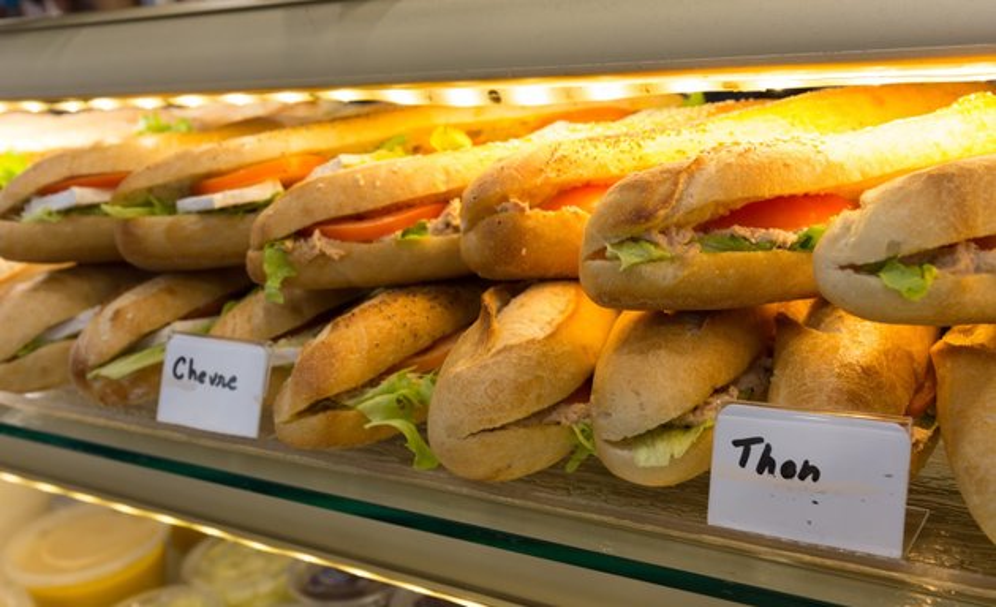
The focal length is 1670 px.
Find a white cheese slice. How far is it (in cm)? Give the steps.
Position in the image: (230, 198)
Opposite edges: (177, 207), (282, 187)
Size in pixels = sqrt((282 - 177)**2 + (207 - 187)**2) = 107 px
Real size ~ 5.8 cm
Distance from the camera = focal length * real size / size in pixels = 1670 * 5.8 / 107 = 90.5 cm
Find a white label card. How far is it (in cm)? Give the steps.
Position in the image: (811, 478)
Opposite edges: (713, 459), (905, 495)
Size in pixels = sqrt((905 - 713)**2 + (495 - 459)**2) = 195 px
Real size ~ 7.5 cm
Distance from the camera = focal length * real size / size in pixels = 1670 * 7.5 / 195 = 64.2 cm
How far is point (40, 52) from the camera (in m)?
0.84
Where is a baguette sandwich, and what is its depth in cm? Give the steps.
Position in the image: (267, 166)
Opposite edges: (116, 233), (565, 109)
Size in pixels = sqrt((565 - 116)**2 + (233 - 109)**2) = 466 px
Real size ~ 26.0 cm
Distance from the camera = focal length * real size / size in pixels = 1670 * 26.0 / 466 = 93.2 cm
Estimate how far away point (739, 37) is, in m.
0.64
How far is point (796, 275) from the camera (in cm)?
70.4
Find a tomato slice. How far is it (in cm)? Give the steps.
Position in the image: (784, 212)
Opposite edges: (701, 226), (854, 204)
Size in pixels = sqrt((854 - 701)**2 + (226 - 204)**2) = 155 px
Real size ~ 6.6 cm
Distance from the camera = focal length * real size / size in pixels = 1670 * 6.6 / 155 = 71.1 cm
